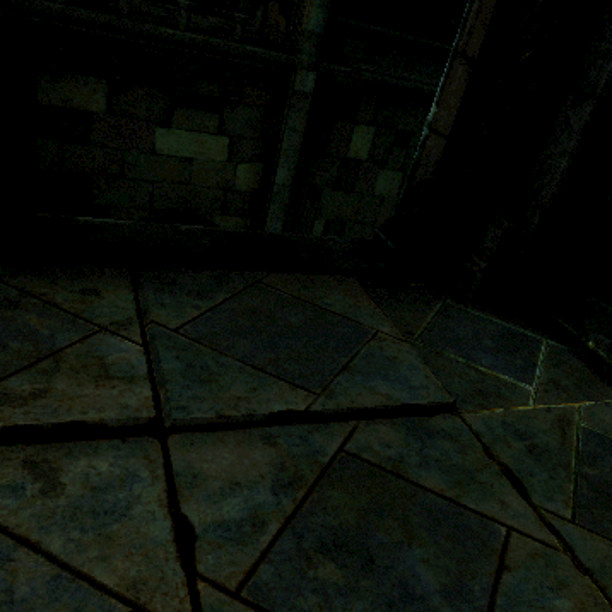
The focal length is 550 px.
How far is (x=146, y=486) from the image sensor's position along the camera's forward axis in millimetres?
1309

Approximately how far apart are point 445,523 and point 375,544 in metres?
0.23

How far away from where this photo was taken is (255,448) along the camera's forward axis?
150 cm

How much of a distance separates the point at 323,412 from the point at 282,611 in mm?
641

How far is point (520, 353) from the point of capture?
7.93 feet

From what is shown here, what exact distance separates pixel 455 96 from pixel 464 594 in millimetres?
2614

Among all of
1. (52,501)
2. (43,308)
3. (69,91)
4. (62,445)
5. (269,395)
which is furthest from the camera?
(69,91)

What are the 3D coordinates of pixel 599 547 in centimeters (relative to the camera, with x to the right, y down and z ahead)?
(81, 67, 147)

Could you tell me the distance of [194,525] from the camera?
1243mm

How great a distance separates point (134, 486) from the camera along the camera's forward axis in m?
1.30

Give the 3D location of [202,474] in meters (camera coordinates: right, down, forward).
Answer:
(-0.27, 0.44, 1.38)

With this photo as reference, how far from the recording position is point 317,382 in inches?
69.9

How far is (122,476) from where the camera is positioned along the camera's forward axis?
1.32m

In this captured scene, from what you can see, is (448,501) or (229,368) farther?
(229,368)

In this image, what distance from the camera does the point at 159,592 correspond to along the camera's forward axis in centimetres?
109

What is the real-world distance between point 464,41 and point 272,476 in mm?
2628

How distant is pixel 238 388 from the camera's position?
1.65m

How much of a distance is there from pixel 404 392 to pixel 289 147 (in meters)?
10.8

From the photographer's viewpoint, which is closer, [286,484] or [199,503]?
[199,503]

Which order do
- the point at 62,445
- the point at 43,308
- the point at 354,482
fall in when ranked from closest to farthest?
the point at 62,445, the point at 354,482, the point at 43,308

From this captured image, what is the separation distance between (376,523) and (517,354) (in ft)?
4.31

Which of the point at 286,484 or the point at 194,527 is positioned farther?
the point at 286,484

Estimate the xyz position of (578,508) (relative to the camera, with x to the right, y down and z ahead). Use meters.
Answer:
(0.81, 0.61, 1.59)
